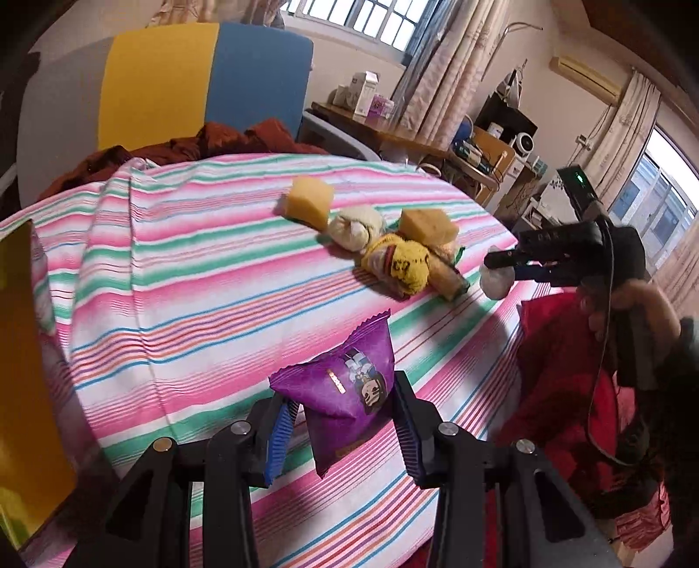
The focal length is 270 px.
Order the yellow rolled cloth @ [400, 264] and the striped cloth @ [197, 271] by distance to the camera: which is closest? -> That's the striped cloth.
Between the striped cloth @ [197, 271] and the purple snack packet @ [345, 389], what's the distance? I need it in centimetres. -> Best guess: 18.5 cm.
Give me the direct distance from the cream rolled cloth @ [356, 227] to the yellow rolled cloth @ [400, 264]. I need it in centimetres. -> It comes to 6.2 cm.
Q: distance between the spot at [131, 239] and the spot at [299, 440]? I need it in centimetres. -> About 24.5 cm.
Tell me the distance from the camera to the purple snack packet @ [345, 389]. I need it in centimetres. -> About 9.6 cm.
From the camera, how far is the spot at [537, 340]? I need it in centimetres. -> It's 26.8 cm away.
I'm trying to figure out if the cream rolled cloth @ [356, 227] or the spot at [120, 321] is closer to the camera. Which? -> The spot at [120, 321], it seems.
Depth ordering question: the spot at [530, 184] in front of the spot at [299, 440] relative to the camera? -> No
